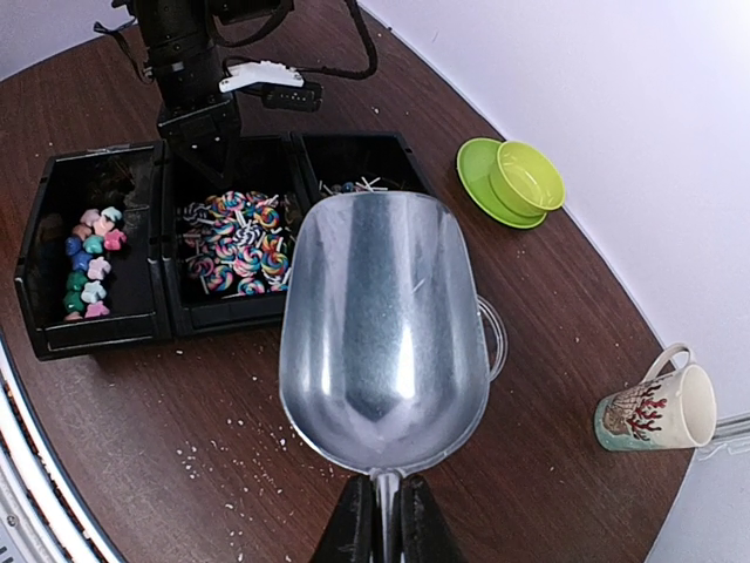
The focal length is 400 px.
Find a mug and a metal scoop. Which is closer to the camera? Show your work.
Mug: pixel (665, 413), depth ≈ 32.8 cm
Metal scoop: pixel (383, 370), depth ≈ 11.6 cm
Comparison: 11.6 < 32.8
Answer: metal scoop
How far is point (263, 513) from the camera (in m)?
0.288
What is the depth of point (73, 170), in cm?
27.6
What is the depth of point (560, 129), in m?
0.526
